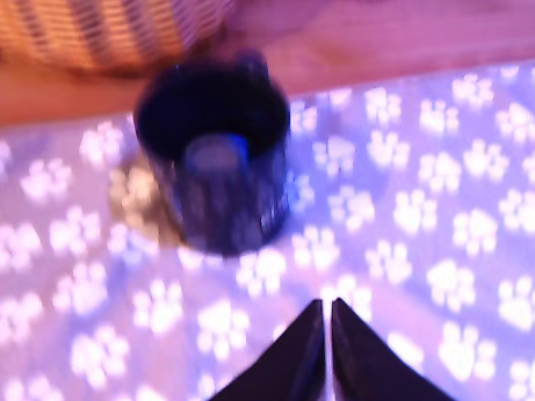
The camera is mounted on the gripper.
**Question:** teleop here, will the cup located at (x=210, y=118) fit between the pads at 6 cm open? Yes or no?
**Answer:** No.

